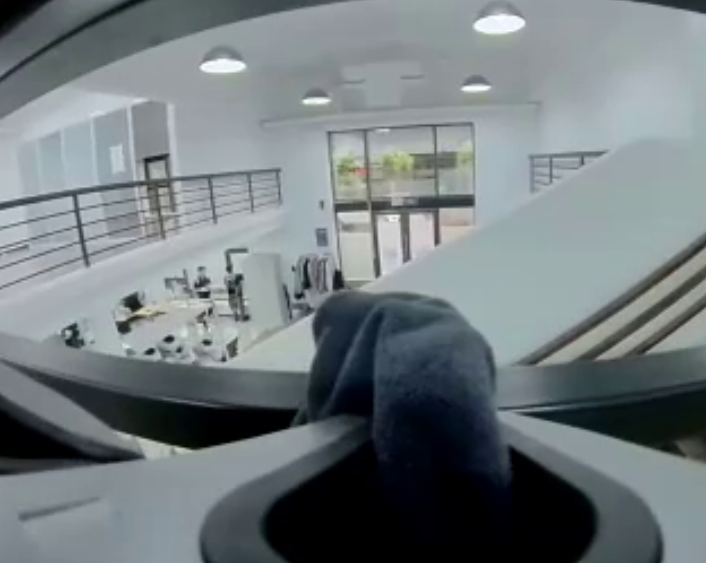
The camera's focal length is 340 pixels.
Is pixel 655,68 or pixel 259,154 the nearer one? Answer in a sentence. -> Pixel 655,68 is closer.
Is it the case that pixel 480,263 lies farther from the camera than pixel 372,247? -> No.
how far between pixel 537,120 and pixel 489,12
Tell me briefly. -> approx 4.45 m
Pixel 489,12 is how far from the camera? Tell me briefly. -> Depth: 2.36 m.
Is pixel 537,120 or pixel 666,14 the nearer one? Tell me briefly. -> Pixel 666,14.
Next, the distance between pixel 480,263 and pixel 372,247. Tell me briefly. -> Around 6.78 m.
